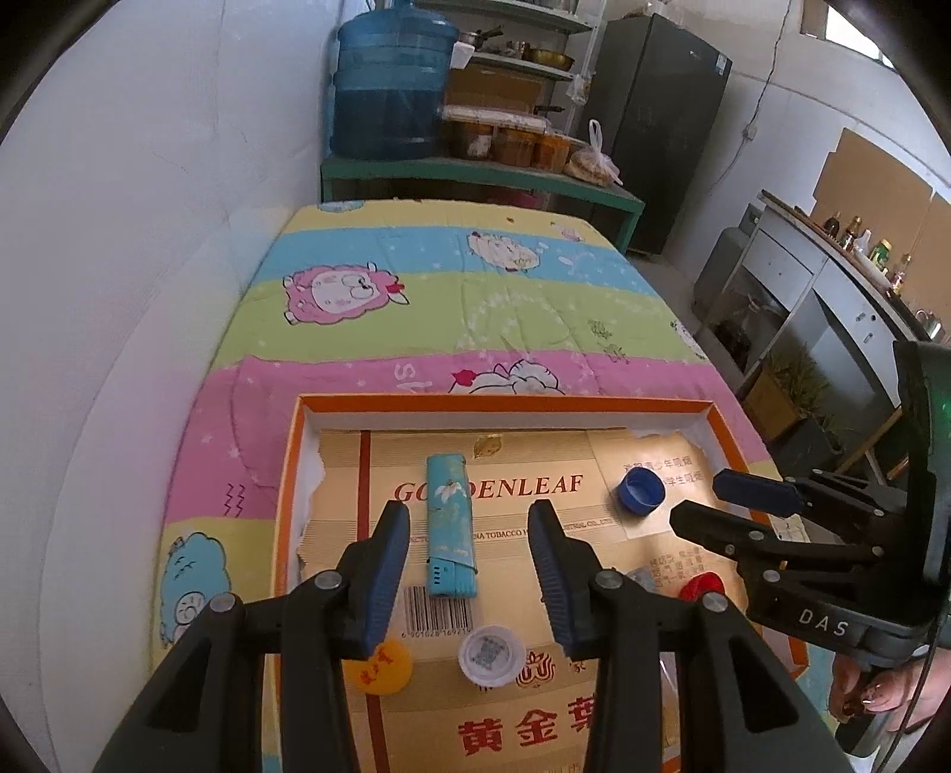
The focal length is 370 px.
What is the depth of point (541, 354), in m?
0.30
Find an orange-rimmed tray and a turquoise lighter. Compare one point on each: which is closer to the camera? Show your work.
Orange-rimmed tray: pixel (506, 405), depth ≈ 22.0 cm
Turquoise lighter: pixel (450, 527), depth ≈ 17.3 cm
Depths: 17.3 < 22.0
Answer: turquoise lighter
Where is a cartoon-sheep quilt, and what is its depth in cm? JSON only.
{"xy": [416, 285], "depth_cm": 33.6}
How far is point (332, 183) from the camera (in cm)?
65.4
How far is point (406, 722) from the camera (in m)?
0.12
